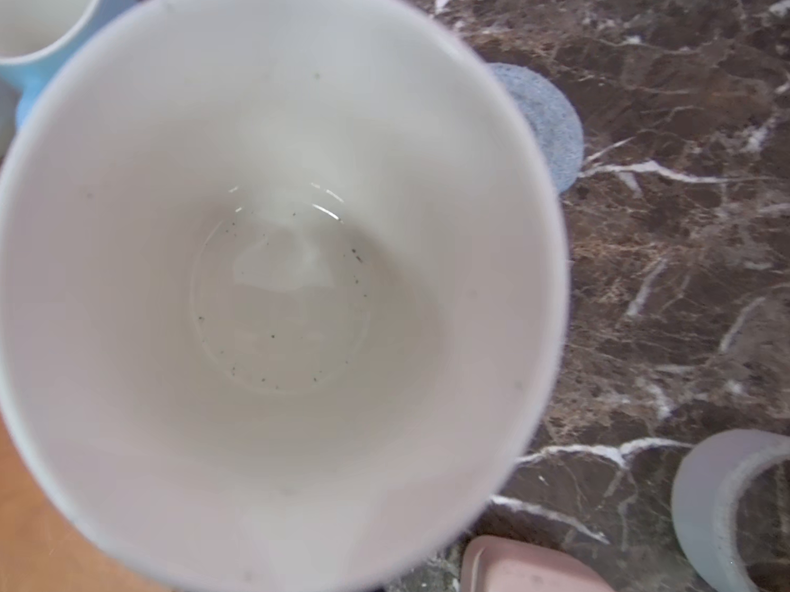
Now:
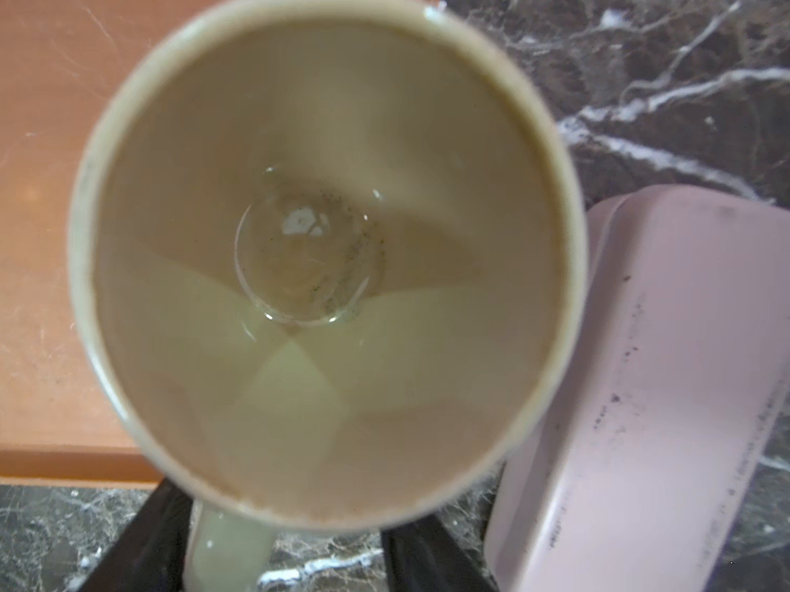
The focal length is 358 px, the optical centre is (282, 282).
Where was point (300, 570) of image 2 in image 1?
out of view
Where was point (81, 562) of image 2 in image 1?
out of view
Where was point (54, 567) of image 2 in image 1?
out of view
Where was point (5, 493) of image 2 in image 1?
out of view
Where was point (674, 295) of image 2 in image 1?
out of view
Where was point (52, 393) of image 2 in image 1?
out of view
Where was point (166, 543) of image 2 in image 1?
on the gripper
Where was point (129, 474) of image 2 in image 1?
out of view
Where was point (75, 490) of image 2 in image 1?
out of view
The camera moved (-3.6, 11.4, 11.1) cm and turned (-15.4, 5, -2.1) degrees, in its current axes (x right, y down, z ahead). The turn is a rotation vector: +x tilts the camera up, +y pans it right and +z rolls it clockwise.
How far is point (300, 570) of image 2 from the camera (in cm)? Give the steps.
Match in image 1: out of view, so can't triangulate
Estimated depth ≈ 16.8 cm
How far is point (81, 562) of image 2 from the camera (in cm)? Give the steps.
Match in image 1: out of view, so can't triangulate
Estimated depth ≈ 16.9 cm
